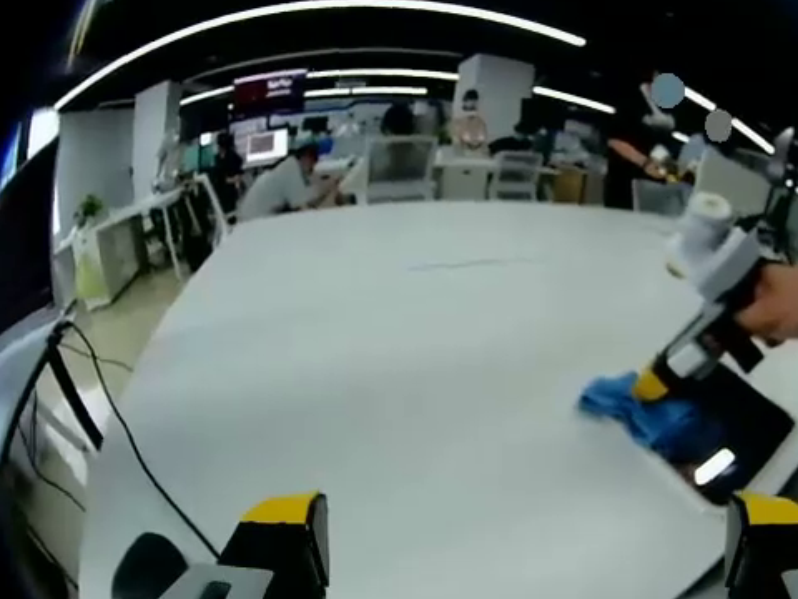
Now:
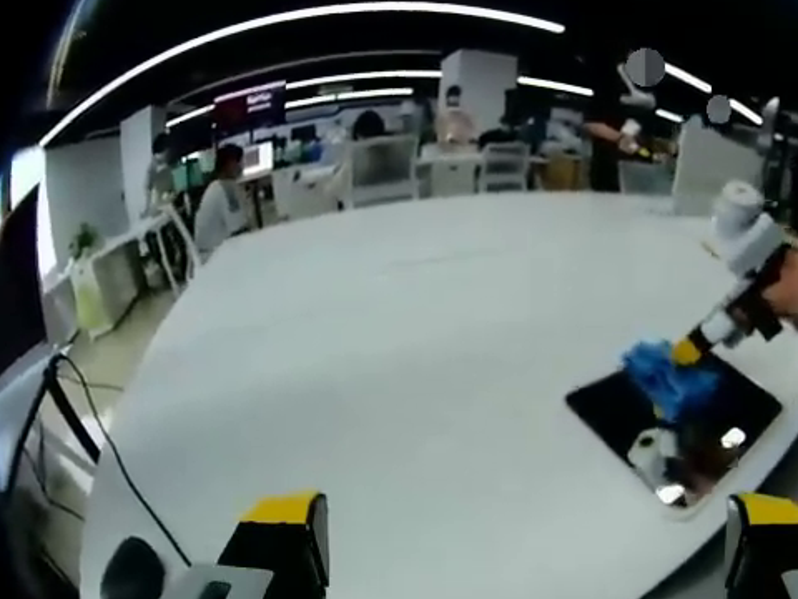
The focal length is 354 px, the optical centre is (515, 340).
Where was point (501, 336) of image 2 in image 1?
[542, 343]
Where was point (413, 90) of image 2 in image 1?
[427, 91]
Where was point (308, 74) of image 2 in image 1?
[327, 64]
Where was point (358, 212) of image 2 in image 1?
[371, 208]
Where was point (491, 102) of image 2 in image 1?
[507, 109]
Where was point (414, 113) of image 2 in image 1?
[427, 114]
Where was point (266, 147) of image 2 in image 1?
[281, 134]
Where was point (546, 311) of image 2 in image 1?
[580, 322]
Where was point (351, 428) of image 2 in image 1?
[402, 424]
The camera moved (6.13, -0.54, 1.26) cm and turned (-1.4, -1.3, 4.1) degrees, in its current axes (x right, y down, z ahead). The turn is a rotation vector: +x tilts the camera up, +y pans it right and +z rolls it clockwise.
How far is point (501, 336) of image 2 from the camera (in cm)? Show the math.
In image 1: (542, 343)
Lens distortion: small
Without the rotation = (542, 343) rotated by (1.4, 1.3, -4.1) degrees = (550, 332)
Parallax in x = 550 − 501 = 49 px
Pixels from centre = 550 − 515 = 35 px
Depth = (focal length × move right − pixels from centre × move ahead) ÷ parallax = (354 × 6.13 − 35 × 1.26) ÷ 49 = (2170.02 − 44.1) ÷ 49 = 2125.92 ÷ 49 = 43.4 cm
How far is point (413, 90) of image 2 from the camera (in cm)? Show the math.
In image 1: (427, 91)
Lens distortion: too large to triangulate
Depth by eye ≈ 377.8 cm
